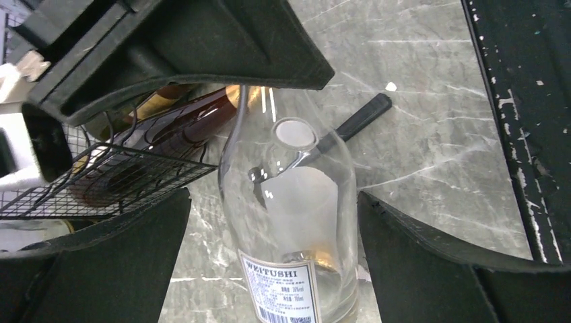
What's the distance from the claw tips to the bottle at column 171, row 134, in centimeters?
22.1 centimeters.

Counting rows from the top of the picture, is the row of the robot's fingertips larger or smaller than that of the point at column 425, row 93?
Larger.

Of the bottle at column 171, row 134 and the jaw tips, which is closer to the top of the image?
The bottle at column 171, row 134.

